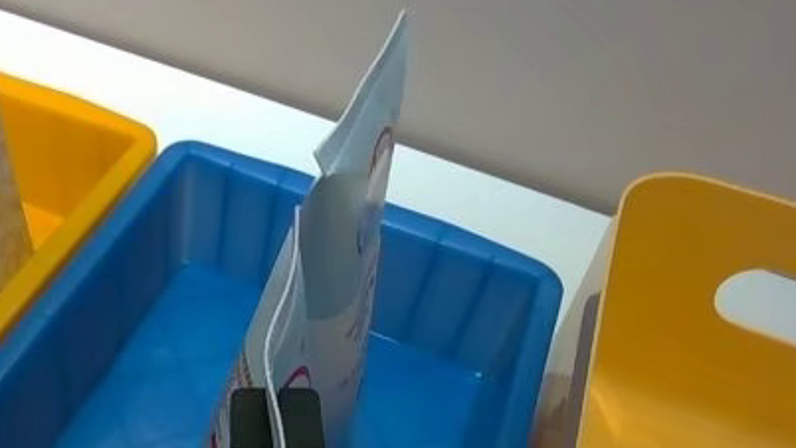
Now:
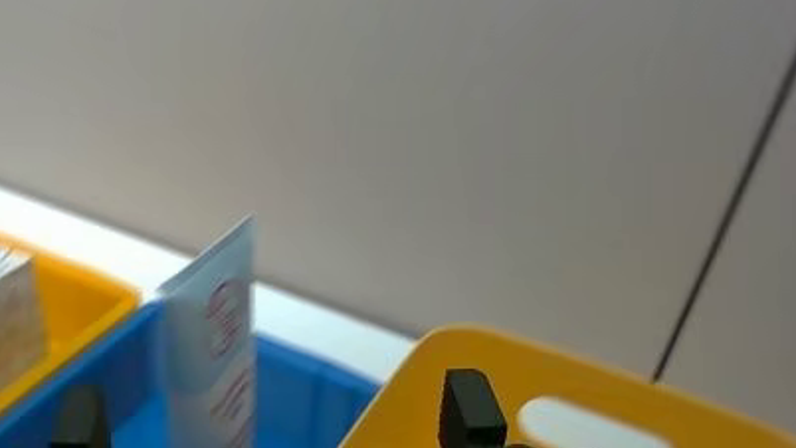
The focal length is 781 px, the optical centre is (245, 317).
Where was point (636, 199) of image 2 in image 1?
out of view
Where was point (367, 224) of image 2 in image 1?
[453, 17]
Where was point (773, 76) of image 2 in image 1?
out of view
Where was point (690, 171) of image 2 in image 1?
out of view
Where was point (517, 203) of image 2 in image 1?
out of view
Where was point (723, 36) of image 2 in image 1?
out of view
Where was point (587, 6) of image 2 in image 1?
out of view
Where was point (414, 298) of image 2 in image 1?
[503, 119]
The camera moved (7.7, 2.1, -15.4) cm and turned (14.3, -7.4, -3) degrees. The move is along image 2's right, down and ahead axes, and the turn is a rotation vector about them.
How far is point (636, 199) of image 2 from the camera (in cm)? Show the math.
Match in image 1: out of view, so can't triangulate
Depth by eye: about 44.2 cm
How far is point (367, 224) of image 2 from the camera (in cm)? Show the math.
Match in image 1: (453, 17)
Lens distortion: small
Corrected for the turn = (453, 17) rotated by (-14.3, 7.4, 3) degrees = (560, 231)
Shift in x = 560 - 367 = 193 px
Pixels from centre = 560 - 245 = 315 px
Depth = (focal length * move right - pixels from centre * move ahead) / shift = (781 * 7.7 - 315 * (-15.4)) / 193 = (6013.7 - (-4851)) / 193 = 10864.7 / 193 = 56.3 cm
